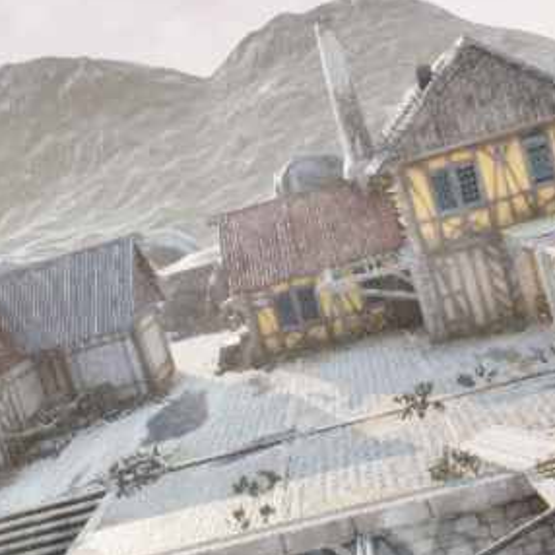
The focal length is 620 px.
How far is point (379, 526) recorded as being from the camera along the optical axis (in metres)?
12.0

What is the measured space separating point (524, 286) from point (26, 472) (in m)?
16.6

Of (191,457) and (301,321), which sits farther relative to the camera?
(301,321)

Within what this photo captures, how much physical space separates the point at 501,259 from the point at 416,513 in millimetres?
10117

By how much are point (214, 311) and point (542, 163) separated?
1989 cm

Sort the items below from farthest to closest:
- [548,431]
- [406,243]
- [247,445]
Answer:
[406,243]
[247,445]
[548,431]

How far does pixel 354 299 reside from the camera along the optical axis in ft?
76.1

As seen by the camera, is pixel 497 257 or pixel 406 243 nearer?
pixel 497 257

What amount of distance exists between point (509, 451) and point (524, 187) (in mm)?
9722

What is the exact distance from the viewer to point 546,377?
1535 centimetres

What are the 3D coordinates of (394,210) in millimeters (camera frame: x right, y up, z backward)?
(4232, 2466, -21991)

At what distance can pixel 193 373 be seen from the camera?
25.7 m

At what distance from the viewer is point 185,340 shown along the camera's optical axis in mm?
32475

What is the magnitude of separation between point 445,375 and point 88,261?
1456 centimetres

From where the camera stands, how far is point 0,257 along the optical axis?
226ft

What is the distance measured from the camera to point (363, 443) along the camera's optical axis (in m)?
14.9

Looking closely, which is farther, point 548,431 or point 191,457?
point 191,457

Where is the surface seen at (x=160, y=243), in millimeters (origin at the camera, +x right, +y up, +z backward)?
(-8720, 2720, -46673)

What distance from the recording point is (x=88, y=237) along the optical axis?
2938 inches

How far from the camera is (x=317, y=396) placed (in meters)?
18.8

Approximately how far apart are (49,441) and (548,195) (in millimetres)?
18507

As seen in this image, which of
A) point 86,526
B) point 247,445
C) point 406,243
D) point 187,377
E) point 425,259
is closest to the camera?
point 86,526

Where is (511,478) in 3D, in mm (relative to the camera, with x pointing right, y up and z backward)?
(4326, -3649, -11610)
